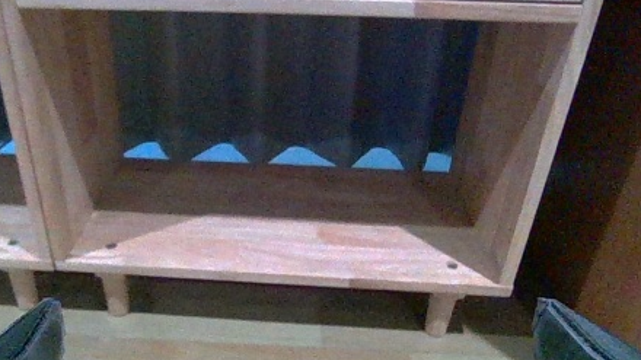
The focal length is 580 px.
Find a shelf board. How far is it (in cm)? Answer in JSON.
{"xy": [284, 225], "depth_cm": 84.8}
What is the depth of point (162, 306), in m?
0.831
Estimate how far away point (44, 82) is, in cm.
66.4
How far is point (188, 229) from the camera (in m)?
0.831
